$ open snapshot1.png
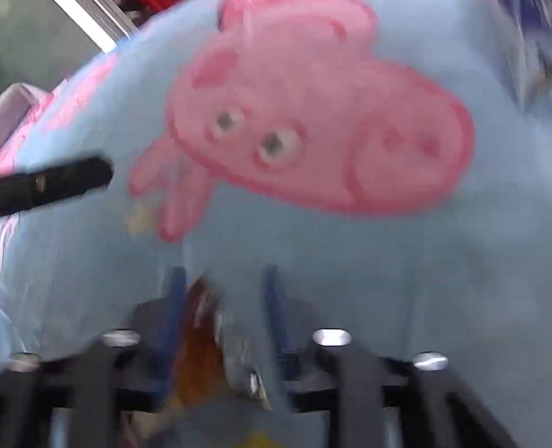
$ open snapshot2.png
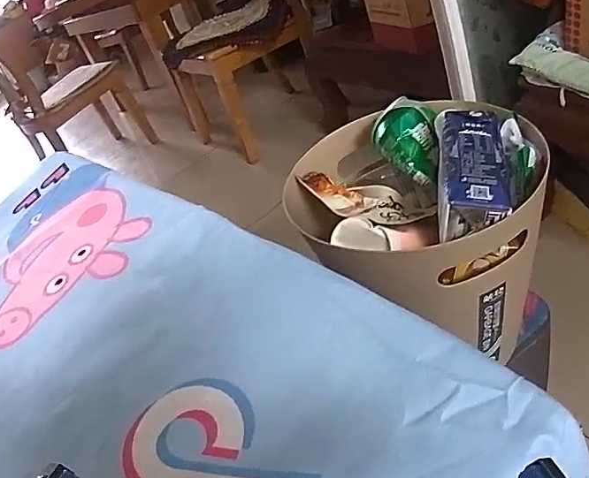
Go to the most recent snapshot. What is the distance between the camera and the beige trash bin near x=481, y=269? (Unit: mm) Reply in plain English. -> The camera is 373 millimetres from the beige trash bin near x=481, y=269.
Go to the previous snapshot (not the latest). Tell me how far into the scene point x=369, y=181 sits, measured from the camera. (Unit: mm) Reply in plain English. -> About 171 millimetres from the camera.
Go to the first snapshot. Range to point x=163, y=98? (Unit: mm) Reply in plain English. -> The camera is 311 millimetres from point x=163, y=98.
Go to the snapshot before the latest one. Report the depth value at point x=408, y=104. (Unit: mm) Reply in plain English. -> 178 millimetres from the camera.
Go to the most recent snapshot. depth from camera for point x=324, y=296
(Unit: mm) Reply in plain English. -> Maybe 300 millimetres.
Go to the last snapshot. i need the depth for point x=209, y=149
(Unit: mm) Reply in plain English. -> I'd estimate 2207 millimetres.
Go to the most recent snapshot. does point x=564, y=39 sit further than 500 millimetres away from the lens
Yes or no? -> Yes
